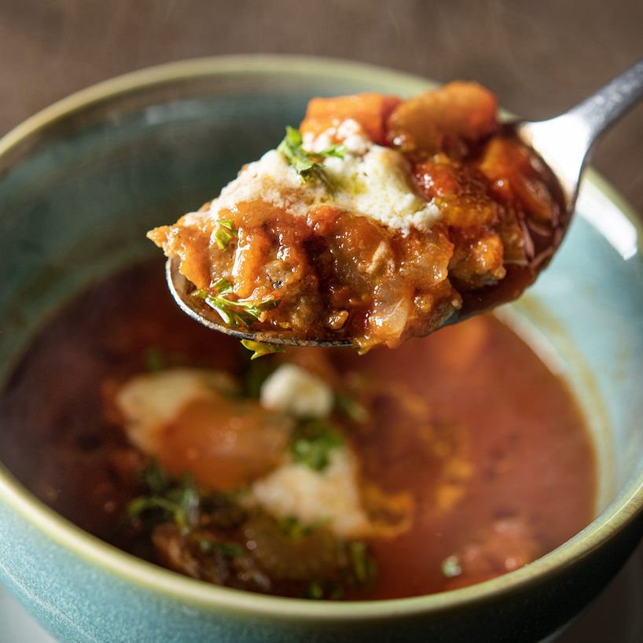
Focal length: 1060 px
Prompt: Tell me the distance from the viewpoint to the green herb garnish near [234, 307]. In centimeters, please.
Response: 15.9 centimeters

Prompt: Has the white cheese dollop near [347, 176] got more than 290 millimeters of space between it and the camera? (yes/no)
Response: No

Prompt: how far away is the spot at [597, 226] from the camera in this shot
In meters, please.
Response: 0.211 meters

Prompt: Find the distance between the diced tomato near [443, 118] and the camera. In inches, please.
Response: 7.2 inches

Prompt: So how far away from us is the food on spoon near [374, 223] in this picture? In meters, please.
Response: 0.159 meters

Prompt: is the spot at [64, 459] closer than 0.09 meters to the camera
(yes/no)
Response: No

